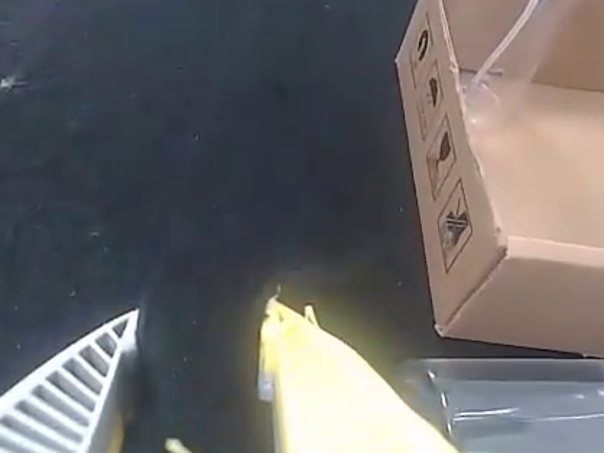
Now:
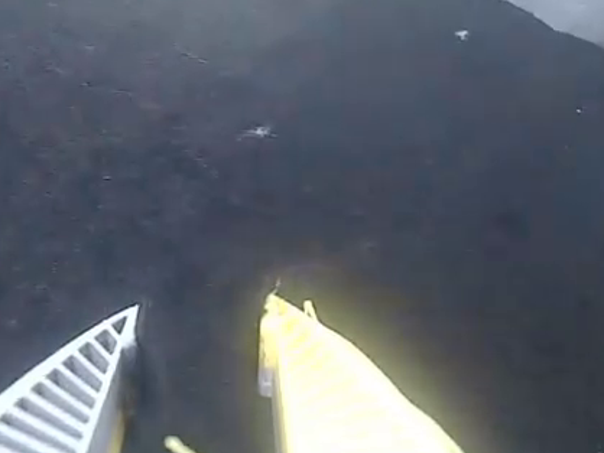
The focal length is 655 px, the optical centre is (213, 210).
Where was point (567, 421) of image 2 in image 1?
[364, 263]
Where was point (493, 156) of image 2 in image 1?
[255, 37]
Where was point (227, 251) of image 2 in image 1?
[0, 215]
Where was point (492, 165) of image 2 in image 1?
[255, 46]
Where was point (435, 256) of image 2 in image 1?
[215, 151]
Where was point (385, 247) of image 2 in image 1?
[164, 158]
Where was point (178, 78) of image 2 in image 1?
out of view
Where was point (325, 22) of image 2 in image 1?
out of view
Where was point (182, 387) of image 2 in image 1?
out of view
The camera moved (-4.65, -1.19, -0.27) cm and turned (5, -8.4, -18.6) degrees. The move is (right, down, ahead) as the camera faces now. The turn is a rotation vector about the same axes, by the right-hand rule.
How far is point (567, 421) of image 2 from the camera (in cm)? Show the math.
In image 1: (364, 263)
Lens distortion: small
With the camera's turn undone = (364, 263) rotated by (-5, 8.4, 18.6) degrees = (434, 388)
Shift in x = 434 - 567 = -133 px
Pixels from centre = 434 - 213 = 221 px
Depth = (focal length · move right - pixels from centre · move ahead) / shift = (655 · (-4.65) - 221 · (-0.27)) / (-133) = (-3045.75 - (-59.67)) / (-133) = -2986.08 / (-133) = 22.5 cm
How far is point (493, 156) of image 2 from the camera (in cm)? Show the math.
In image 1: (255, 37)
Lens distortion: small
With the camera's turn undone = (255, 37) rotated by (-5, 8.4, 18.6) degrees = (395, 130)
Shift in x = 395 - 493 = -98 px
Pixels from centre = 395 - 213 = 182 px
Depth = (focal length · move right - pixels from centre · move ahead) / shift = (655 · (-4.65) - 182 · (-0.27)) / (-98) = (-3045.75 - (-49.14)) / (-98) = -2996.61 / (-98) = 30.6 cm
